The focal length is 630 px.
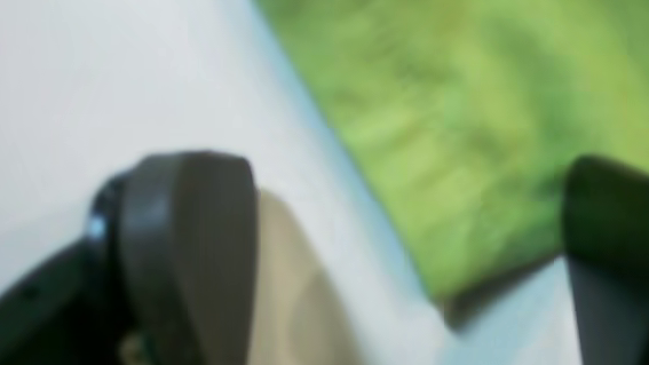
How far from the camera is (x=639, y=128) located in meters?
0.108

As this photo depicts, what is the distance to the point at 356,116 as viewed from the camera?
110mm

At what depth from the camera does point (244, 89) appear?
115 mm

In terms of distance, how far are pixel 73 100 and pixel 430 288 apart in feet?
0.231

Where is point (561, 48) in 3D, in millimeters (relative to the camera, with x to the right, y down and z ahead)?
(42, -24, 109)

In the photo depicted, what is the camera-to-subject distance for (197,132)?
0.380 ft

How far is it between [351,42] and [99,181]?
0.167 feet

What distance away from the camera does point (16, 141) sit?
119 millimetres

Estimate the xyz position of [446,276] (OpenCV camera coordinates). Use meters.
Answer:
(0.022, 0.017, 0.108)

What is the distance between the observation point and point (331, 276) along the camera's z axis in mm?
114

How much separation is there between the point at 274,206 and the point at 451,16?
1.80 inches

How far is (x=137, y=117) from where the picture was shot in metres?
0.117

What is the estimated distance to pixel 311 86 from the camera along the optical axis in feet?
0.366

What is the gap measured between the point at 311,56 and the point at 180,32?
2.3 centimetres

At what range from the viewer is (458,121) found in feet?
0.358

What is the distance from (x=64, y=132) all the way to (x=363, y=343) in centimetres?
6.4

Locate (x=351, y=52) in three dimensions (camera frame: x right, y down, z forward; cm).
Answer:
(0.5, -2.2, 11.0)

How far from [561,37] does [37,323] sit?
9.2 cm
